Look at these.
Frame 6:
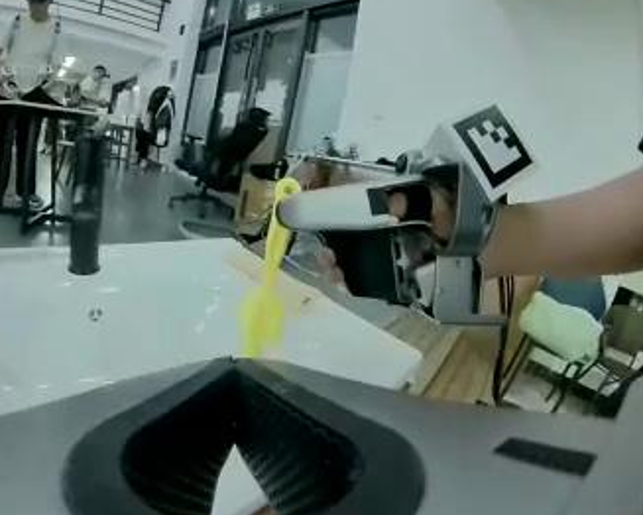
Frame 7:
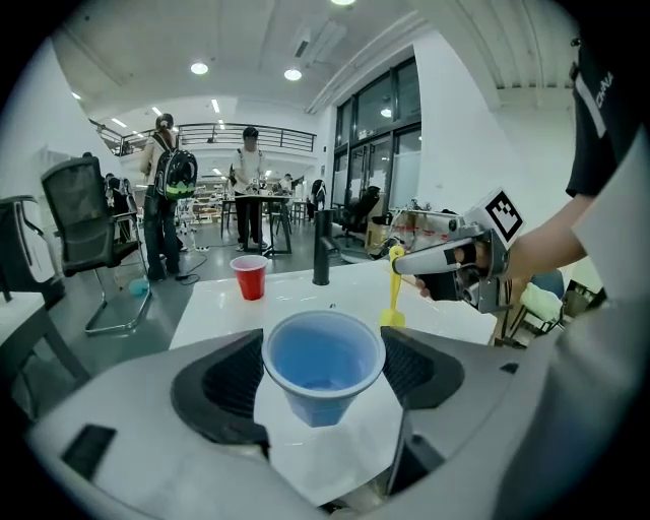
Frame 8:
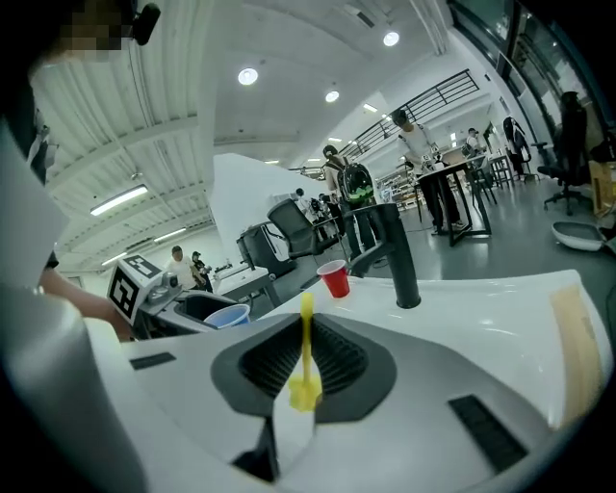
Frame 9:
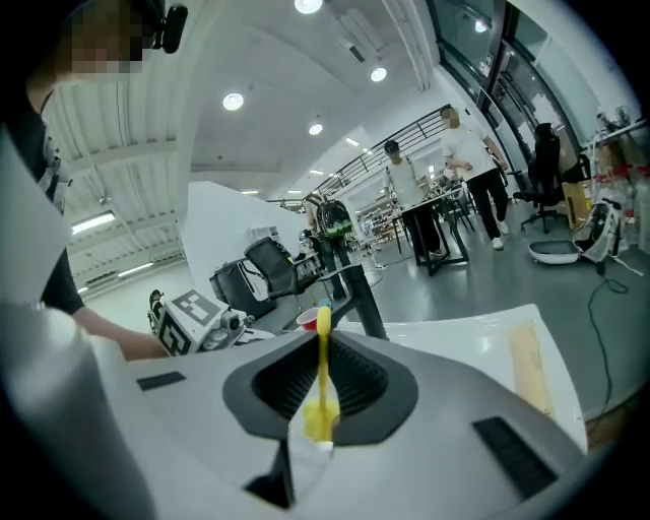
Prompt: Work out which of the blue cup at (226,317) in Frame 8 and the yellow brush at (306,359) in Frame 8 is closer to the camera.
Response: The yellow brush

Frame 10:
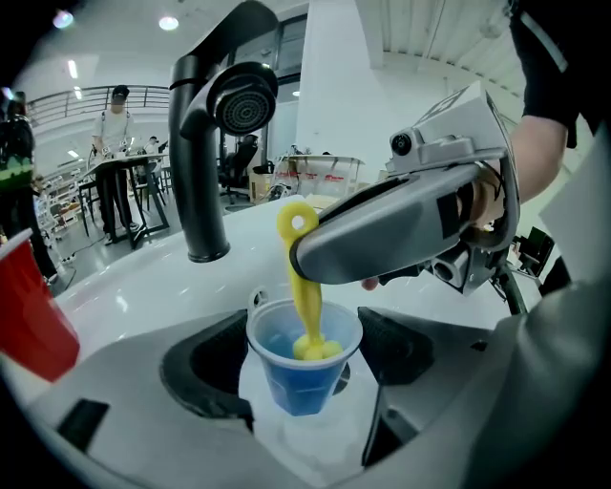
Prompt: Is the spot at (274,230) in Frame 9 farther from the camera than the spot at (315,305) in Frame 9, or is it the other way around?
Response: The spot at (274,230) in Frame 9

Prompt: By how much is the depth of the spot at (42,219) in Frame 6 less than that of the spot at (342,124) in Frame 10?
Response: 0.52 metres

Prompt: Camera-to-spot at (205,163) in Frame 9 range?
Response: 4.65 metres

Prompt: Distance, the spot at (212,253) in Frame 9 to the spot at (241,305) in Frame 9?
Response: 1.34 metres

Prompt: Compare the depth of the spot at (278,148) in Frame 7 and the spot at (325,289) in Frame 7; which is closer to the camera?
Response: The spot at (325,289) in Frame 7

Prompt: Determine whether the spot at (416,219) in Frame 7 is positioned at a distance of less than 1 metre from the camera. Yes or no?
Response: No

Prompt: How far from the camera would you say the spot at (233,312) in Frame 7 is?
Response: 0.26 metres

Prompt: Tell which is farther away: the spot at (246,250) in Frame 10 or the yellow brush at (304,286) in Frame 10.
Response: The spot at (246,250) in Frame 10

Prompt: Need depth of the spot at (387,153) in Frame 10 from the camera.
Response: 1.76 metres

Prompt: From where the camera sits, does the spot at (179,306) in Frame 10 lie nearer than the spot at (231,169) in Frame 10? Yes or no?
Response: Yes

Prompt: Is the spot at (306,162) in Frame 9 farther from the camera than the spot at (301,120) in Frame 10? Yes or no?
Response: Yes

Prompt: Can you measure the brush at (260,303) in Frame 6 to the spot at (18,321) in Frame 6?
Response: 0.26 metres

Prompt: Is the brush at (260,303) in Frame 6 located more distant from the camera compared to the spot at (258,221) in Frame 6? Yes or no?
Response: No

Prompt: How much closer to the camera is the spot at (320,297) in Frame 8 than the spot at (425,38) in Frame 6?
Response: 1.74 metres

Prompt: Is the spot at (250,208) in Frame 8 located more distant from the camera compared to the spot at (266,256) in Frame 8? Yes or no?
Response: Yes

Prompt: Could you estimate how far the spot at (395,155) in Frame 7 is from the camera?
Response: 2.92 metres

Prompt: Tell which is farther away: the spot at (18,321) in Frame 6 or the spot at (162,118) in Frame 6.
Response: The spot at (162,118) in Frame 6

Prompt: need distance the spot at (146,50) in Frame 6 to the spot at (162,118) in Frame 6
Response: 1.89 metres

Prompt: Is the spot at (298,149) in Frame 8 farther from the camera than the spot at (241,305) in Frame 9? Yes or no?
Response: Yes

